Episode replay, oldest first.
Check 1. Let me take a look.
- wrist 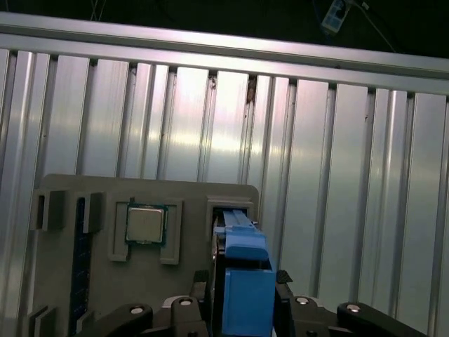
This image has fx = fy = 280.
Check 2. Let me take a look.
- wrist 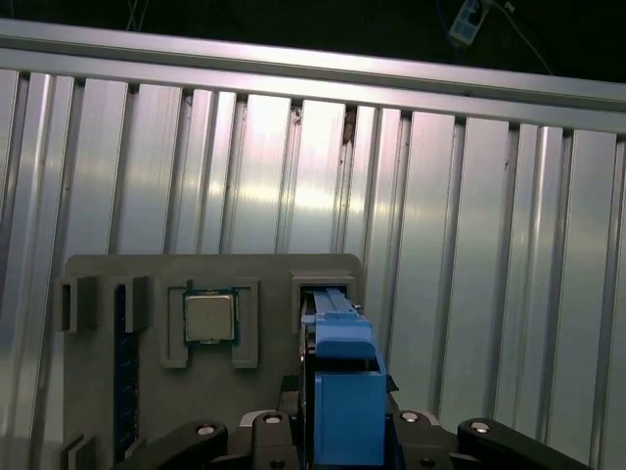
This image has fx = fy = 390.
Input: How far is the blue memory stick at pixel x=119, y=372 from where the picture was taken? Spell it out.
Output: Twenty-five centimetres
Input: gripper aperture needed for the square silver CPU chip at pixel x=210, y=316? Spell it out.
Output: Three centimetres
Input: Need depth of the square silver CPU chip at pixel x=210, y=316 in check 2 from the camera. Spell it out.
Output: Twenty-six centimetres
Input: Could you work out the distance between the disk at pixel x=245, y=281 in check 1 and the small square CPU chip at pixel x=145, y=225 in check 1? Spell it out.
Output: Sixteen centimetres
